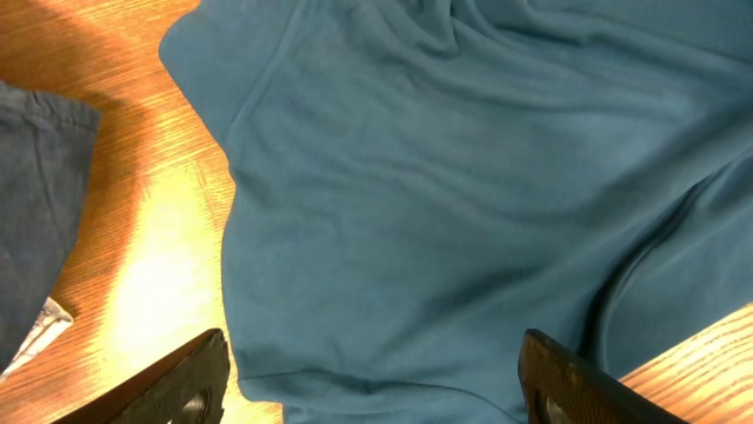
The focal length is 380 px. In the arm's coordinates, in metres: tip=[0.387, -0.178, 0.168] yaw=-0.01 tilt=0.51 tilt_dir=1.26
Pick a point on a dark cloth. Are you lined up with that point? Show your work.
Dark cloth: at (48, 124)
Going straight down, the gripper lands at: (333, 267)
Offset right in the image ≈ -0.152 m
Offset up in the image ≈ 0.080 m
Image right, in the arm's axes = (cos(yaw), sin(yaw)) = (cos(-0.01), sin(-0.01)) = (1.000, -0.010)
Image up, in the arm's axes = (-sin(yaw), cos(yaw)) = (0.010, 1.000)
Move = offset right × image right + offset up × image up = -0.152 × (1.000, -0.010) + 0.080 × (0.010, 1.000) = (-0.151, 0.082) m
Goal = tip + move = (0.387, -0.178) + (-0.151, 0.082) = (0.236, -0.096) m
Distance to move = √((-0.151)² + 0.082²) = 0.172 m
Lined up (within 0.02 m)? 0.172 ≥ 0.02, so no
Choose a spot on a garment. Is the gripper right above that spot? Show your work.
Garment: at (487, 147)
Going straight down, the gripper lands at: (333, 267)
Offset right in the image ≈ 0.116 m
Offset up in the image ≈ 0.091 m
Image right, in the arm's axes = (cos(yaw), sin(yaw)) = (cos(-0.01), sin(-0.01)) = (1.000, -0.010)
Image up, in the arm's axes = (-sin(yaw), cos(yaw)) = (0.010, 1.000)
Move = offset right × image right + offset up × image up = 0.116 × (1.000, -0.010) + 0.091 × (0.010, 1.000) = (0.117, 0.090) m
Goal = tip + move = (0.387, -0.178) + (0.117, 0.090) = (0.504, -0.088) m
Distance to move = √(0.117² + 0.090²) = 0.148 m
Lined up (within 0.02 m)? 0.148 ≥ 0.02, so no
